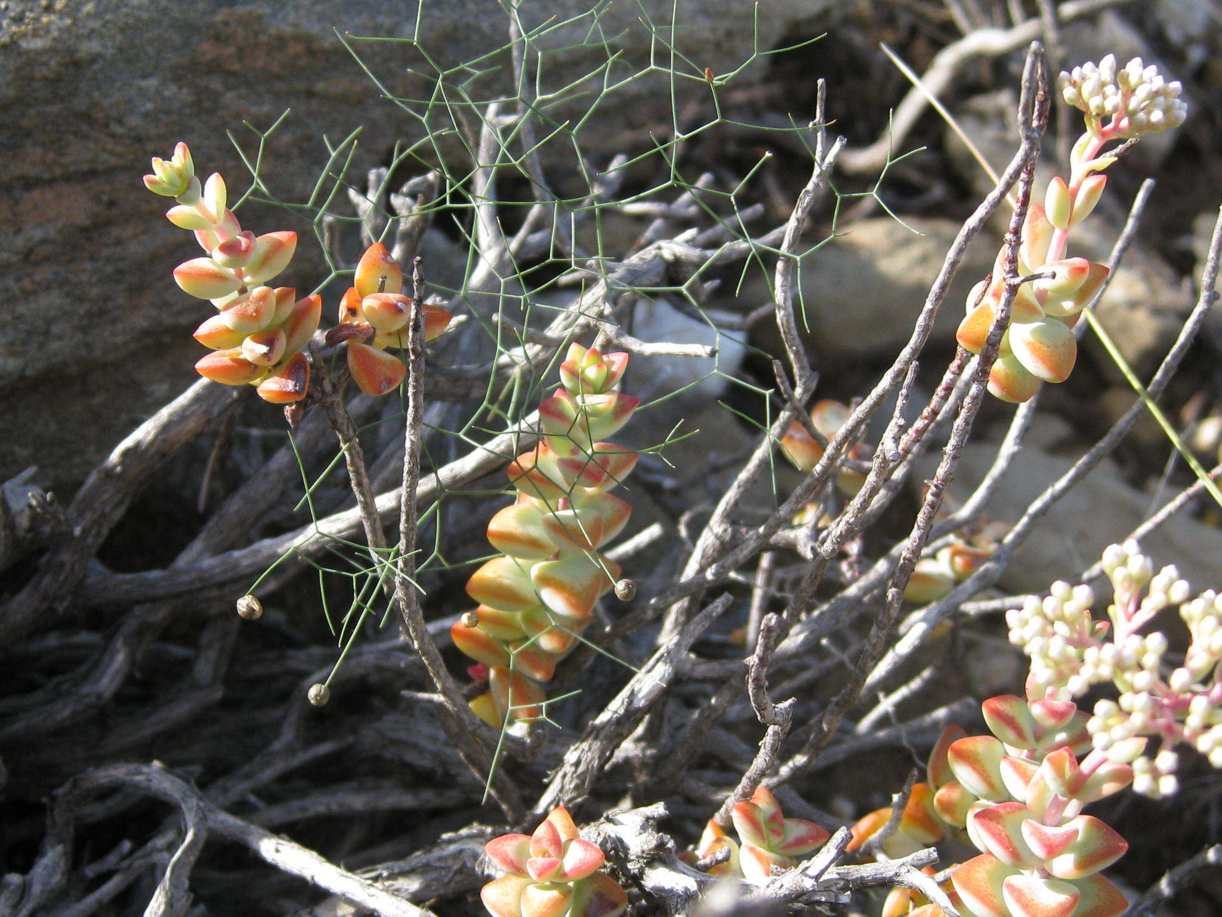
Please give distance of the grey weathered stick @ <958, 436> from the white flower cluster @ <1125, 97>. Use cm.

Roughly 7.5 cm.

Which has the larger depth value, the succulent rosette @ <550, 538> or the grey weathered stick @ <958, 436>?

The succulent rosette.

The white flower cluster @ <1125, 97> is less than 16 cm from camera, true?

No.

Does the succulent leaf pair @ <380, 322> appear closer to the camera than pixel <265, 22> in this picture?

Yes.

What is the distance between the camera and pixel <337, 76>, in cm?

Pixel <337, 76> sits about 44.4 cm away.

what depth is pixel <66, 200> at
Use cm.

It's roughly 41.2 cm from the lens.

